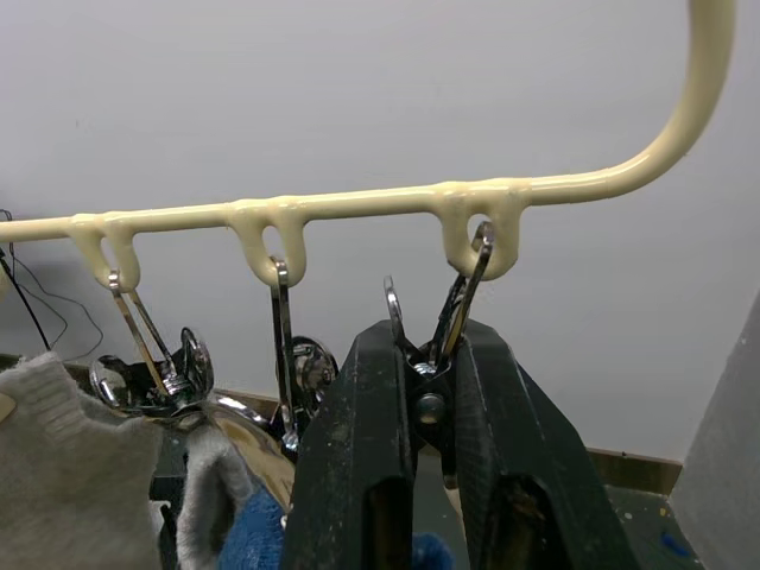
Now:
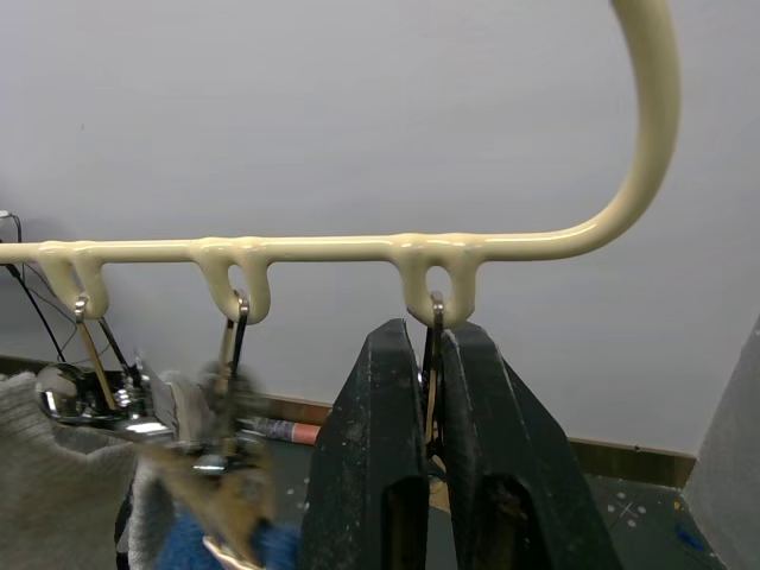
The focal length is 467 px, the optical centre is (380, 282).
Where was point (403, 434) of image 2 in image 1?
on the gripper
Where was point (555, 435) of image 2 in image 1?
on the gripper
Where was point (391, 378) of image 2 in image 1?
on the gripper
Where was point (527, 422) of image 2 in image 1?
on the gripper
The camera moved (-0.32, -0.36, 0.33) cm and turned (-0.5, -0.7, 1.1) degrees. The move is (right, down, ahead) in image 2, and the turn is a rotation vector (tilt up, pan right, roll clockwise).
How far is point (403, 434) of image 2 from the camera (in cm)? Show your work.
Same point in image 1: it moves with the camera, so can't triangulate
Depth by eye ≈ 6.5 cm
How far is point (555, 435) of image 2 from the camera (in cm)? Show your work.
Same point in image 1: it moves with the camera, so can't triangulate
Depth by eye ≈ 6.7 cm
